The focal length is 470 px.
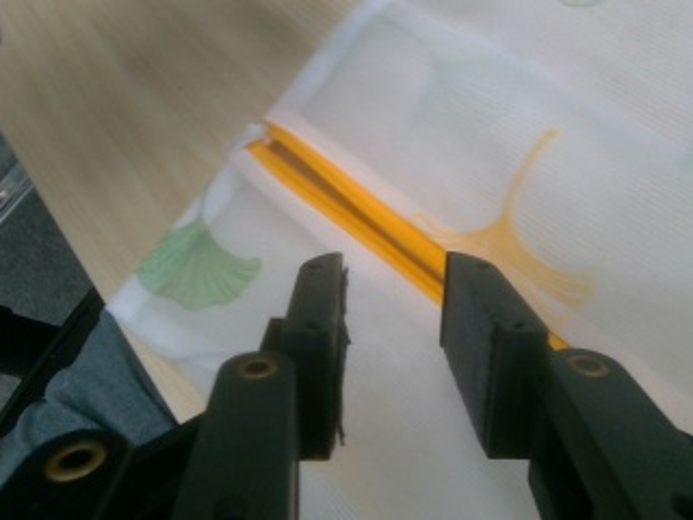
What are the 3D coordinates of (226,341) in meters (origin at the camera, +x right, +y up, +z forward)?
(-0.044, -0.030, 0.172)

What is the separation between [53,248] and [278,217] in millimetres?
991

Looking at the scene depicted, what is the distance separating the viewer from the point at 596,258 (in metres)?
0.137

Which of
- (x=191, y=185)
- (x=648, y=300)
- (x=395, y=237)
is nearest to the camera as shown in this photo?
(x=648, y=300)

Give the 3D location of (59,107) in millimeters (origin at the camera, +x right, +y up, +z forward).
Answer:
(-139, 74, 228)

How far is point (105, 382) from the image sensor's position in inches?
8.90

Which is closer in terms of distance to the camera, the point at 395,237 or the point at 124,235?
the point at 395,237

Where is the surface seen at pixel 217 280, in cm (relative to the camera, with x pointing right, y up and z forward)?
(-4.9, -0.8, 17.8)

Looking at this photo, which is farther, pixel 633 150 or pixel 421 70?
pixel 421 70

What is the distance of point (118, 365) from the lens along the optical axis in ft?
0.742

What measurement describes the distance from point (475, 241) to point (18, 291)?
3.645 ft

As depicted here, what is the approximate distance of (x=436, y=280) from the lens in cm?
15.2

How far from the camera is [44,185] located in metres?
0.220

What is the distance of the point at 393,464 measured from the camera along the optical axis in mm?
145

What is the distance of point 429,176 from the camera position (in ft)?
0.524

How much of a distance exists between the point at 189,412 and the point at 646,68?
0.190m

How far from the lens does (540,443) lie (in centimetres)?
7.1

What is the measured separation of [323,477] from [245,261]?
80 mm

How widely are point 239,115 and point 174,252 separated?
0.061 m

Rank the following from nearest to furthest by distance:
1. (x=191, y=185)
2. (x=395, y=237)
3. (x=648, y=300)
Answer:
1. (x=648, y=300)
2. (x=395, y=237)
3. (x=191, y=185)

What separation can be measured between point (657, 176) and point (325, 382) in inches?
4.77

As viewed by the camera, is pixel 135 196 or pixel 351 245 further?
pixel 135 196

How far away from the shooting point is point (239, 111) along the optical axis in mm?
192
